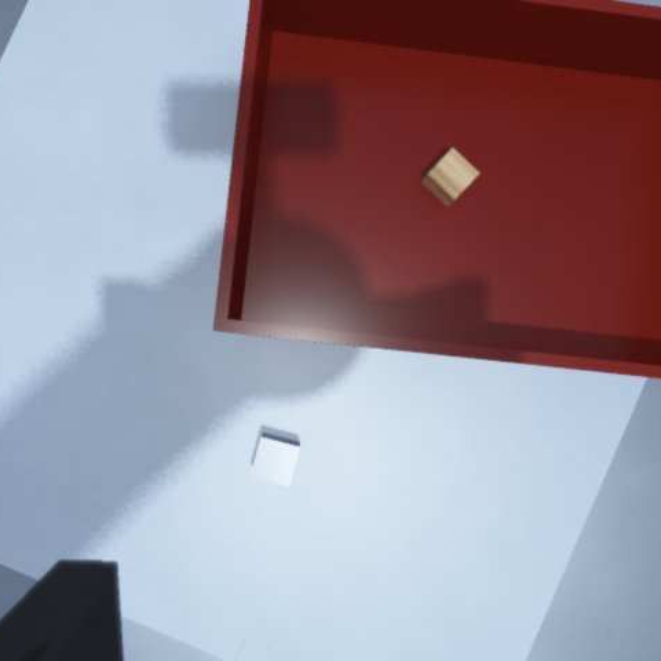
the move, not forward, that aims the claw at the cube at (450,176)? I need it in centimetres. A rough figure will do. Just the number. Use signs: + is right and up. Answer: [4, 8]
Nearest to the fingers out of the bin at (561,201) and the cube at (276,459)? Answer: cube
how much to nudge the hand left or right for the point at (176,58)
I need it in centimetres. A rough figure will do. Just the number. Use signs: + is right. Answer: -10
